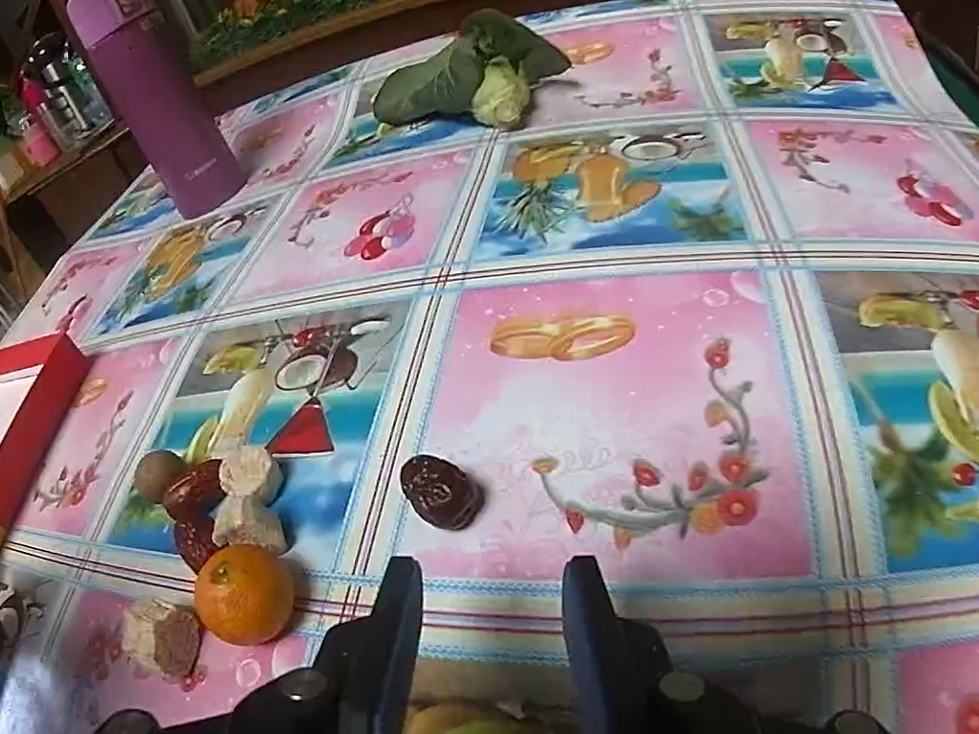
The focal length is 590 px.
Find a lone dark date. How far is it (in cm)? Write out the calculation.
Location: (441, 492)
Endpoints: (422, 519), (456, 466)
Size in pixels = √((456 - 422)² + (519 - 466)²) = 63 px
Actual size ≈ 1.8 cm
Depth = focal length × actual size / size in pixels = 590 × 1.8 / 63 = 16.9 cm
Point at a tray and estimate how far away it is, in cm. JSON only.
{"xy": [14, 457], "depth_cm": 24.6}
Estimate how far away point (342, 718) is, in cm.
7.1
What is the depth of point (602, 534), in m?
0.16
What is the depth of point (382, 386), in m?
0.22
